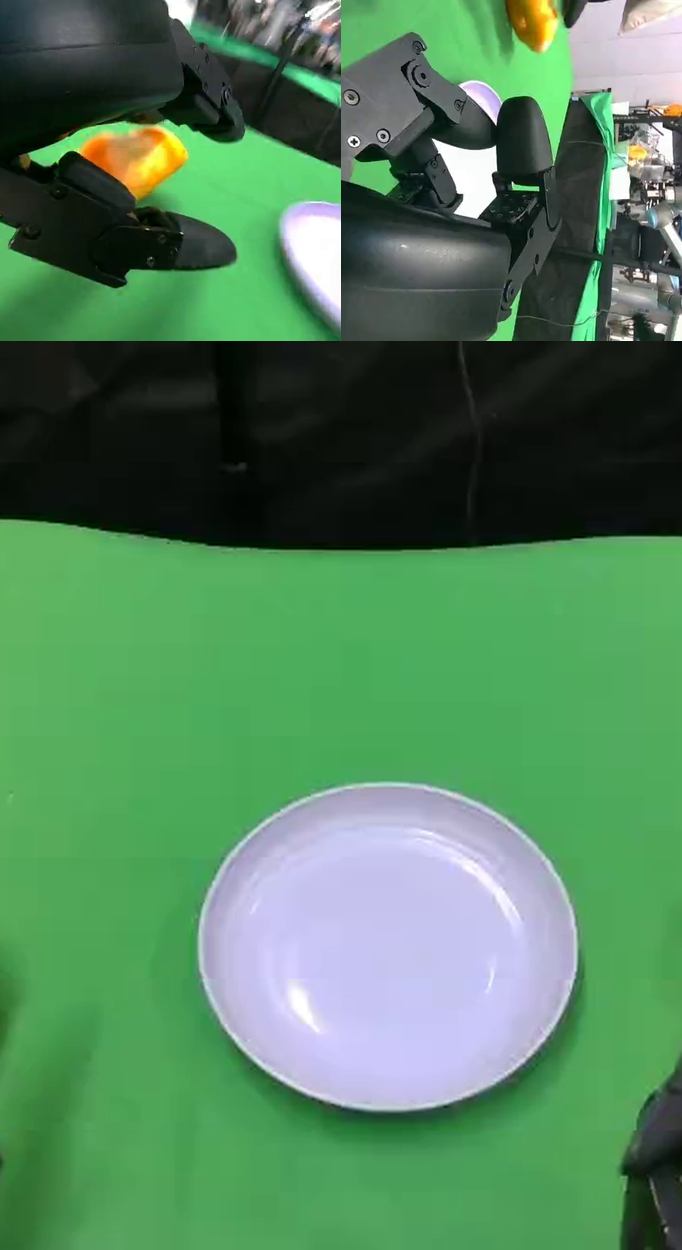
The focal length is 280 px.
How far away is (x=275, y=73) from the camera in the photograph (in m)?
0.899

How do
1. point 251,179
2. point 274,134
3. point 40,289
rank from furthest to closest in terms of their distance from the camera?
1. point 274,134
2. point 251,179
3. point 40,289

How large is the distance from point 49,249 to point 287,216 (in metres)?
0.251

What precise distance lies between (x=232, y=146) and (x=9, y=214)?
1.368 feet

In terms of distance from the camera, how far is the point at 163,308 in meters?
0.187

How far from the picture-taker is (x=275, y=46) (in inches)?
47.59

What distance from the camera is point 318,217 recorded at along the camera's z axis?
31.2 cm

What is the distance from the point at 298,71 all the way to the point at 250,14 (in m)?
0.460

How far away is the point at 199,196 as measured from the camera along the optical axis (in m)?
0.311

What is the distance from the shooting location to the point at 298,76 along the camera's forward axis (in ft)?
2.942

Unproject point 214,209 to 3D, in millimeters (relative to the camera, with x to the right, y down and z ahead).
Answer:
(48, 42, 297)

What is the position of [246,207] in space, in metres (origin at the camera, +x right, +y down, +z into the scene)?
(0.086, 0.043, 0.314)

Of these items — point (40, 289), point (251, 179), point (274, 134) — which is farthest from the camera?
point (274, 134)

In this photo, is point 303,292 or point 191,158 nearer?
point 303,292

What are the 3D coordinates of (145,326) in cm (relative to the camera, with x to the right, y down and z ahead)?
(-1.5, 9.7, 17.2)

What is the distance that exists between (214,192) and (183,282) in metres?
0.137

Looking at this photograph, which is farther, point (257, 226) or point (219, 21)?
point (219, 21)

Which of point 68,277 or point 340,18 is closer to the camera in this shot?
point 68,277

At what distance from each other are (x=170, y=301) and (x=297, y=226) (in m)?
0.167

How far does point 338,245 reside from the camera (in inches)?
11.12

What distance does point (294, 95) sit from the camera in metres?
0.898

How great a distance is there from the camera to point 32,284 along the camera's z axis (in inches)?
7.14

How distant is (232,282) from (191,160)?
198 mm
